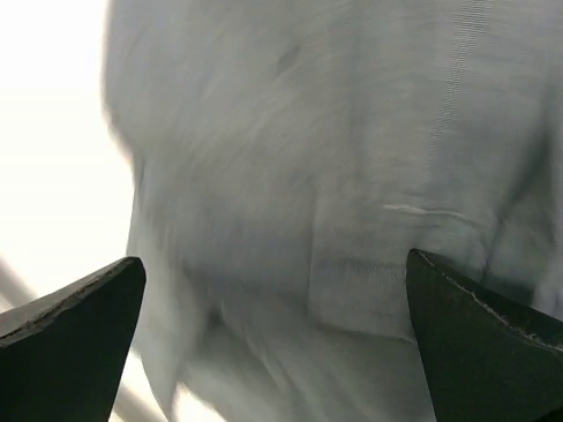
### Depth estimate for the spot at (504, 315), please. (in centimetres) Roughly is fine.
9

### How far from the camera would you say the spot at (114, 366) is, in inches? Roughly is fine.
5

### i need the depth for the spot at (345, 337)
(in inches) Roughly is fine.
7

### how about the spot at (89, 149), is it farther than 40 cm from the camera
no

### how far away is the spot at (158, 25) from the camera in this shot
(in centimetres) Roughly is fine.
17

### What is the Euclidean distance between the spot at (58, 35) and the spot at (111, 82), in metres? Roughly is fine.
0.03

